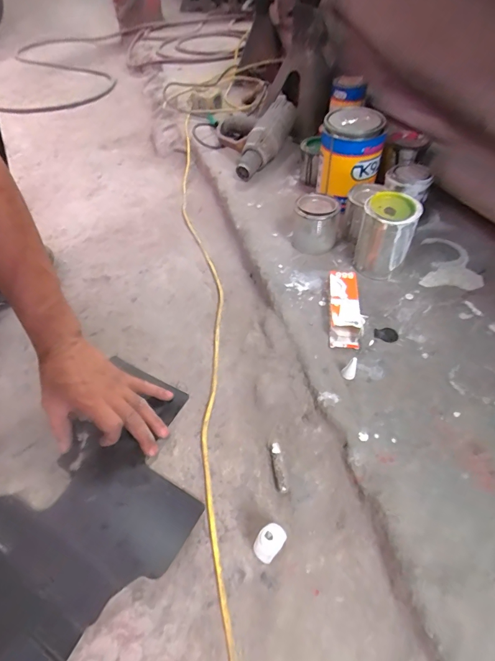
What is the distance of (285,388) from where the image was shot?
45.7cm

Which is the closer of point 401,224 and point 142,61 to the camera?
point 401,224

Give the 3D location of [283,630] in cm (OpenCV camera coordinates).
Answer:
(3.3, 27.4, 32.3)

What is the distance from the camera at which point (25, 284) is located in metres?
0.384

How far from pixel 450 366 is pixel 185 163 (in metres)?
0.750

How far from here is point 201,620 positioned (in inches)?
13.02

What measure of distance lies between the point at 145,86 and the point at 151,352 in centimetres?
110.4

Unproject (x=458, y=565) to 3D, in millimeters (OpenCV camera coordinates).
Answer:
(184, 205, 308)

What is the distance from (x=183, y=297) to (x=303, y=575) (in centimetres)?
41.9

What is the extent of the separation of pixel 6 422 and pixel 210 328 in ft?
0.988

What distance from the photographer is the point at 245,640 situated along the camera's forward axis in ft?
1.048

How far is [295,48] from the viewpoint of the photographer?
757 mm

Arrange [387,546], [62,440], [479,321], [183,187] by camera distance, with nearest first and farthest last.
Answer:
[387,546] → [62,440] → [479,321] → [183,187]

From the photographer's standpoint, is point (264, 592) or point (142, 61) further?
point (142, 61)

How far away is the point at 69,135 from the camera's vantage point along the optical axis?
1.027 metres

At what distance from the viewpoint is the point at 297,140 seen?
2.687 feet

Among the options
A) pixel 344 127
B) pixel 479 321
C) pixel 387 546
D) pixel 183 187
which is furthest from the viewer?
pixel 183 187

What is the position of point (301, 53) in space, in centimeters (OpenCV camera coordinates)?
(11.5, -59.0, 75.4)

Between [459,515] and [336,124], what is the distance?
0.567 meters

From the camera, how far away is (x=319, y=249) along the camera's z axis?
0.578 meters

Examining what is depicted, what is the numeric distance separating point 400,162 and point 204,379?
18.84 inches

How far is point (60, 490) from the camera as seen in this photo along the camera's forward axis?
1.333 ft

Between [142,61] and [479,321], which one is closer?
[479,321]
